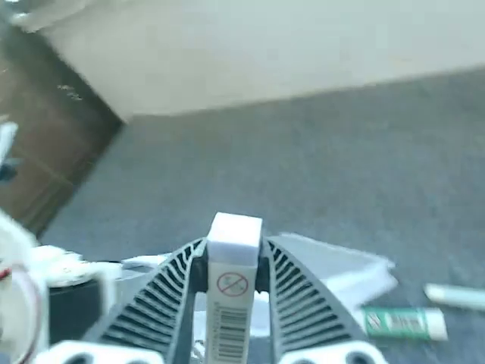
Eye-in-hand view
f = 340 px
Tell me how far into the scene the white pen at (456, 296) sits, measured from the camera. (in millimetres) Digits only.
278

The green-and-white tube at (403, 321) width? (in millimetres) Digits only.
26

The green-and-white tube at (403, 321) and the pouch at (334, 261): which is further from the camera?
pouch

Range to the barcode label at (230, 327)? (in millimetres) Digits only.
134

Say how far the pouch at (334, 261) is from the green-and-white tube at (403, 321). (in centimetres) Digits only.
9.0

